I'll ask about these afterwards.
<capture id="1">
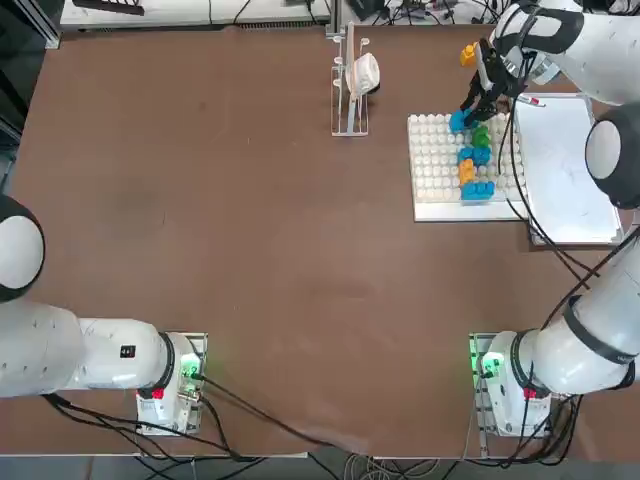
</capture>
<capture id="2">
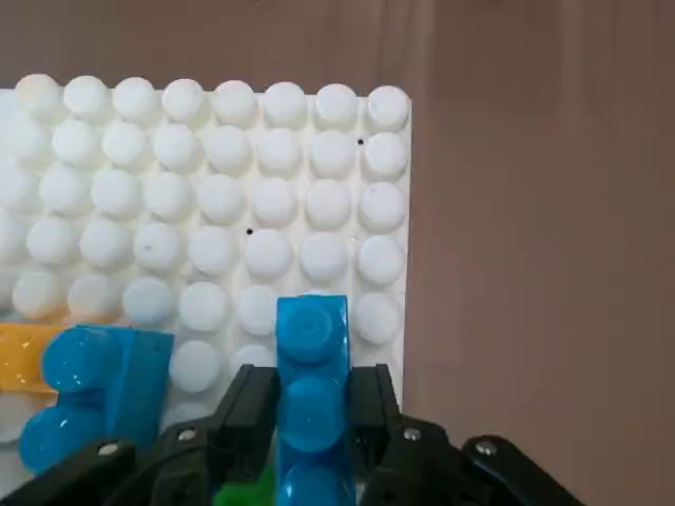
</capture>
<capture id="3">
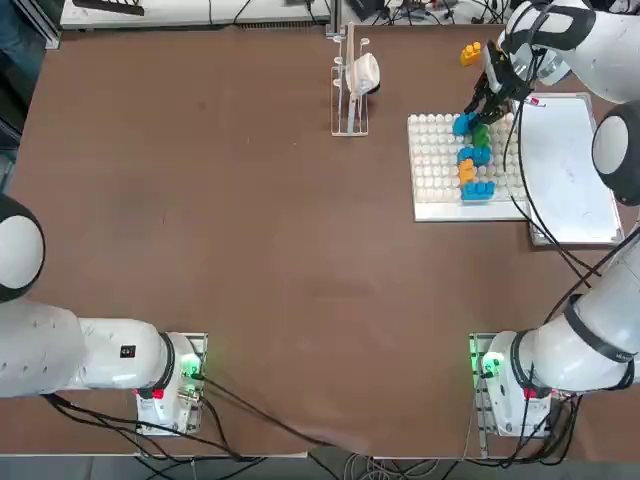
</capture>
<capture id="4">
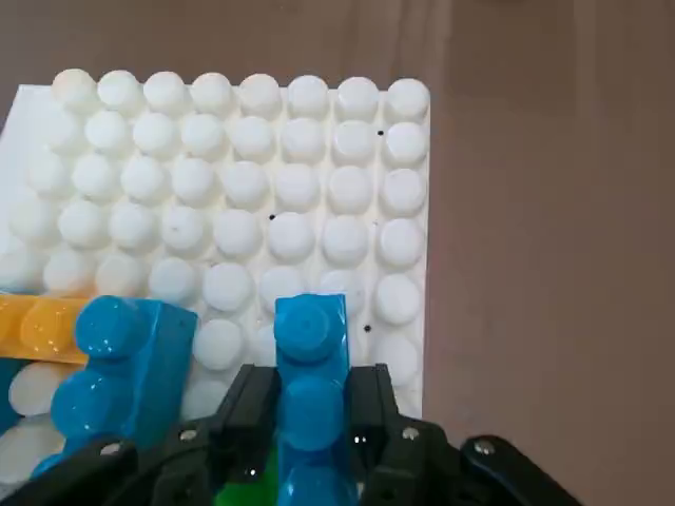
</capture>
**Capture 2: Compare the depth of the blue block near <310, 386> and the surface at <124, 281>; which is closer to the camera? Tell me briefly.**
The blue block near <310, 386>, by the look of it.

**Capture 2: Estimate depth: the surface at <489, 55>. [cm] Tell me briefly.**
Roughly 29.2 cm.

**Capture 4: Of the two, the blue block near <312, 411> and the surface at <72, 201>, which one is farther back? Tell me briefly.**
I think the surface at <72, 201>.

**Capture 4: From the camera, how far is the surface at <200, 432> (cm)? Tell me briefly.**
Depth: 10.3 cm.

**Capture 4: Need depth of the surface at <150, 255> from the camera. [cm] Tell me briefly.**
Approximately 24.1 cm.

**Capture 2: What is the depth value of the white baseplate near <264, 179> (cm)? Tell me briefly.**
The white baseplate near <264, 179> sits about 23.6 cm away.

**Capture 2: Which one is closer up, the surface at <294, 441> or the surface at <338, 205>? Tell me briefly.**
The surface at <294, 441> is nearer.

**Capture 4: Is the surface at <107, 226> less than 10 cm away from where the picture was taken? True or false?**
False.

